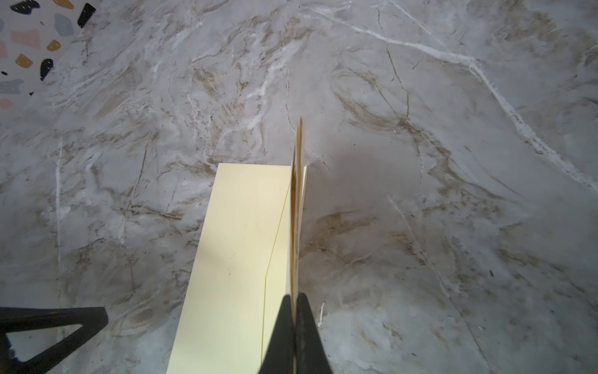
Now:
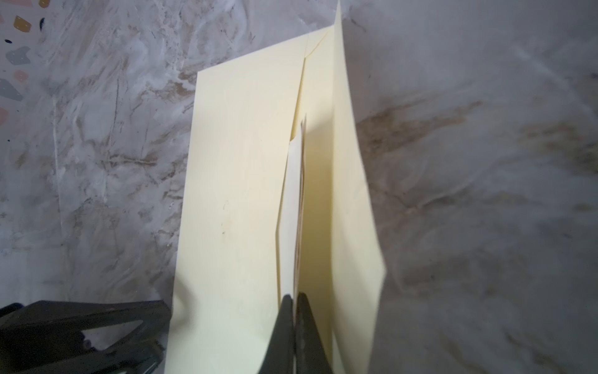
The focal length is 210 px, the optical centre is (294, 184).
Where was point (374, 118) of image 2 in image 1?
[332, 216]
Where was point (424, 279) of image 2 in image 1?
[351, 299]
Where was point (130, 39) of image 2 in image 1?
[162, 118]
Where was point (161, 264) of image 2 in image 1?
[181, 296]
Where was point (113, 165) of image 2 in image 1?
[135, 213]
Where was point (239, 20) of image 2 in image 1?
[257, 138]
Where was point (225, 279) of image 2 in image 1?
[236, 305]
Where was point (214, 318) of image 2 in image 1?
[226, 333]
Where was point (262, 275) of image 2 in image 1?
[264, 301]
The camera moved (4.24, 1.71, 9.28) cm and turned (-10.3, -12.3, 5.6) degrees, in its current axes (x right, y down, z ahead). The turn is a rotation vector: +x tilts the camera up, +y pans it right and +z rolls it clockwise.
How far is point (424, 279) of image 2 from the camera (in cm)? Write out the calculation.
Same point in image 1: (351, 299)
Lens distortion: small, but non-square pixels can throw off triangulation
Depth by eye ≈ 8.7 cm
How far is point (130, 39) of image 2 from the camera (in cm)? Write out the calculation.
Same point in image 1: (162, 118)
Lens distortion: small, but non-square pixels can throw off triangulation
Depth by eye ≈ 22.5 cm
